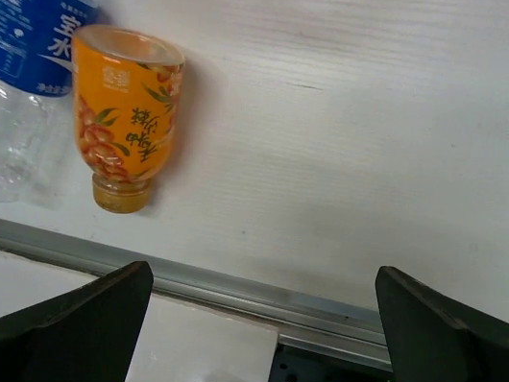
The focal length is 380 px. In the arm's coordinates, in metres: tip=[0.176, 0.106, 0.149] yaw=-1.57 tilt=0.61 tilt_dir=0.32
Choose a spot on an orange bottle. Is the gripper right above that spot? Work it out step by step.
Orange bottle: pixel (128, 72)
Where the gripper would land: (311, 199)
Gap right in the image: about -0.092 m
Gap up in the image: about 0.082 m
Image right, in the arm's axes = (cos(yaw), sin(yaw)) = (cos(-1.57), sin(-1.57)) = (0.001, -1.000)
Image up, in the arm's axes = (-sin(yaw), cos(yaw)) = (1.000, 0.001)
Move = gap right * image right + gap up * image up = -0.092 * (0.001, -1.000) + 0.082 * (1.000, 0.001) = (0.082, 0.092) m
Target = tip + move = (0.176, 0.106) + (0.082, 0.092) = (0.258, 0.198) m
Distance to move = sqrt(0.082^2 + 0.092^2) = 0.123 m
Lined up (within 0.02 m)? 0.123 >= 0.02, so no
